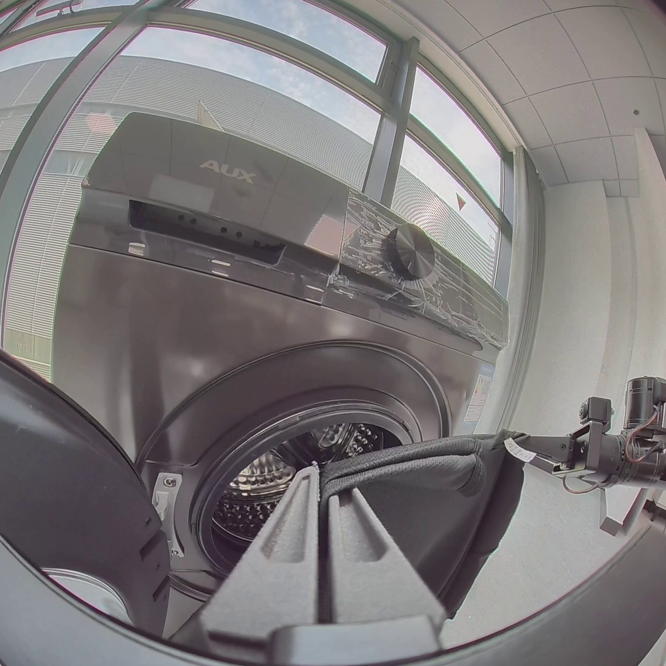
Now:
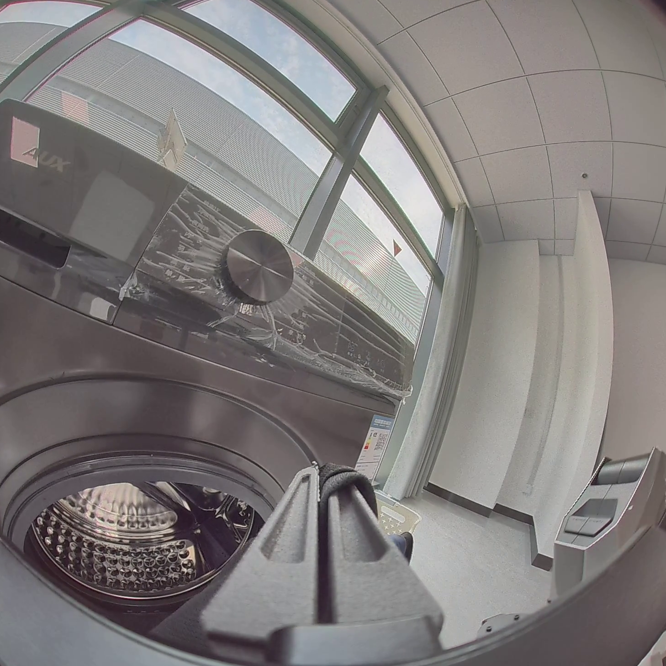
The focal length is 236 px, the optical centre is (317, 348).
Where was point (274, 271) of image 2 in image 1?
[422, 253]
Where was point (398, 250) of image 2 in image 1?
[462, 203]
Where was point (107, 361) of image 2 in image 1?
[318, 333]
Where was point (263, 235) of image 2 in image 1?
[411, 225]
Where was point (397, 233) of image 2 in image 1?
[458, 186]
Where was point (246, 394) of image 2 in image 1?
[405, 349]
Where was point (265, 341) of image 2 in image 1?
[418, 308]
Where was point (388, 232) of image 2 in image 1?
[449, 187]
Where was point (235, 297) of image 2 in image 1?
[401, 276]
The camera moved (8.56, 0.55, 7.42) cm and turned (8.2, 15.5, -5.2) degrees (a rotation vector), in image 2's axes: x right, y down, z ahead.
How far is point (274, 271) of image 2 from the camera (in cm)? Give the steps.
Same point in image 1: (422, 253)
Lens distortion: too large to triangulate
Depth ≈ 18.3 cm
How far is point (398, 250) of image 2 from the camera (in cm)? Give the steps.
Same point in image 1: (462, 203)
Lens distortion: too large to triangulate
Depth ≈ 163.6 cm
